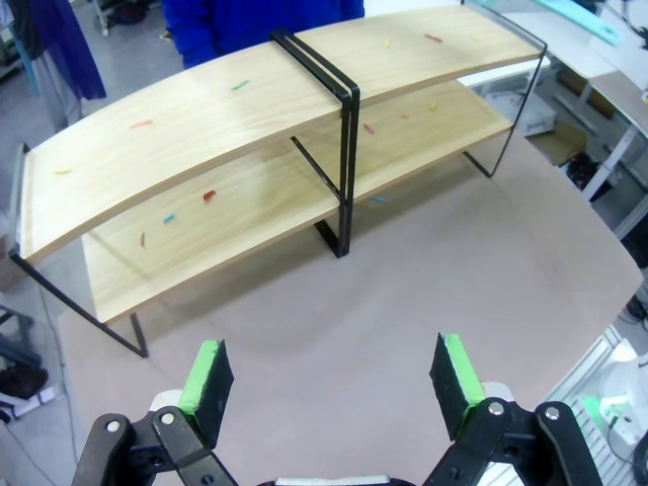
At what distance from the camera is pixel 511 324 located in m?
0.611

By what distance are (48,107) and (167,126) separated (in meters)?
2.570

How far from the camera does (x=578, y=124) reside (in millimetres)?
2026

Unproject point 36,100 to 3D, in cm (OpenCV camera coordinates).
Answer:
(-254.9, -131.3, 235.3)

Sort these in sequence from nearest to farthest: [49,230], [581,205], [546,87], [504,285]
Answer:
[49,230] < [504,285] < [581,205] < [546,87]

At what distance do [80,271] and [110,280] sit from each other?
1255 millimetres

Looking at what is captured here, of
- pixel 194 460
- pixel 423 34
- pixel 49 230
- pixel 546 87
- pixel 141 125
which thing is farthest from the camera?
pixel 546 87

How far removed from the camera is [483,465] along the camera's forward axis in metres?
0.066

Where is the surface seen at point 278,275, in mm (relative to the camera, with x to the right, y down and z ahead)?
(-82, 50, 664)

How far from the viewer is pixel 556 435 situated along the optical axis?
0.070m

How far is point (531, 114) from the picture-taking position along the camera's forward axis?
185.1 centimetres

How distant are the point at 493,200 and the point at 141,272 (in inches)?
27.59

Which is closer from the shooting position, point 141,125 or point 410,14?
point 141,125

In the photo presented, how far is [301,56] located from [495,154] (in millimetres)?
594

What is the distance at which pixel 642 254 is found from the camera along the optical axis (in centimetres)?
141.8

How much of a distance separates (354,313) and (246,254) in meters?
0.224

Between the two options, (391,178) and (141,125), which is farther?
(391,178)

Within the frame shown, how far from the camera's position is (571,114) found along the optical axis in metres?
2.074

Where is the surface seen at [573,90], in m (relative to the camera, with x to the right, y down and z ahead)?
(1.963, -1.243, 2.232)

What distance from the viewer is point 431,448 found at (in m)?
0.512

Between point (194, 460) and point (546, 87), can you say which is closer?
point (194, 460)

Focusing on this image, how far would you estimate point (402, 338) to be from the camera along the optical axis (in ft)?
1.983

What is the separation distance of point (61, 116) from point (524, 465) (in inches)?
118.28
